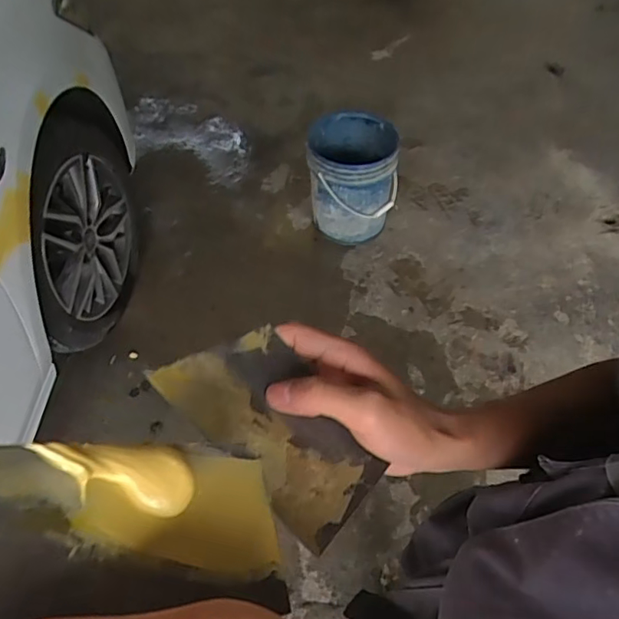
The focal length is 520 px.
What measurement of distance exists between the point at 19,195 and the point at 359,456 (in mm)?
1050

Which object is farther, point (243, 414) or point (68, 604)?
point (243, 414)

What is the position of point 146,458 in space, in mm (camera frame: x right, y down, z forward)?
(-61, 56, 199)

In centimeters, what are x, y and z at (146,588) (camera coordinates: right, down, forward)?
(-5.7, 9.8, 18.4)

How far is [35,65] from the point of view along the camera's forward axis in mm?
1141

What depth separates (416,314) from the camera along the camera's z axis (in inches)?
66.12

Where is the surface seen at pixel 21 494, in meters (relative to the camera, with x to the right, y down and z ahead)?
(-0.093, 0.060, 0.173)

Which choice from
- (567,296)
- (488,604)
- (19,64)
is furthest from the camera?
(567,296)

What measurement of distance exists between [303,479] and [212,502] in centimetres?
8.0

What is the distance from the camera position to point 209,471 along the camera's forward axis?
0.748 ft

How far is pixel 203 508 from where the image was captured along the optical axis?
21.6 centimetres

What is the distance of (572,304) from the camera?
1662 millimetres

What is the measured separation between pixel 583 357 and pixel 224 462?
161.9 cm

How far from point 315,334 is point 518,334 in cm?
146.3

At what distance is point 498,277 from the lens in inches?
68.21

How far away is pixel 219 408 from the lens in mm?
290

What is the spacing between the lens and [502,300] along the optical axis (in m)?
1.70

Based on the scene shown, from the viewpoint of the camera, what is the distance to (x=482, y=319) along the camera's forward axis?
1.67m

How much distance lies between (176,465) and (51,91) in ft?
4.12

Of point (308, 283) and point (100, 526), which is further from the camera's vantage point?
point (308, 283)

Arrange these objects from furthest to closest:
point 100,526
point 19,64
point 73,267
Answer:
point 73,267
point 19,64
point 100,526

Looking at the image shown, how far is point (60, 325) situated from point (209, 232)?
0.70 metres
